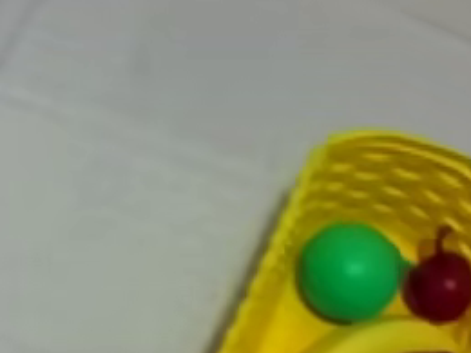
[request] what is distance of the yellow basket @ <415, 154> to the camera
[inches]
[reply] 16.1 in
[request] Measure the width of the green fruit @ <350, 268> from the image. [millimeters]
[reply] 62 mm
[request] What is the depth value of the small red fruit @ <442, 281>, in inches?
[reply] 17.4 in
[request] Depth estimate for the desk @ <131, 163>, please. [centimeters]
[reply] 48.4 cm
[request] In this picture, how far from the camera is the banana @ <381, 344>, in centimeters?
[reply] 42.3 cm
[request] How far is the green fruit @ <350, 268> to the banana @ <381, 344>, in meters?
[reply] 0.051 m
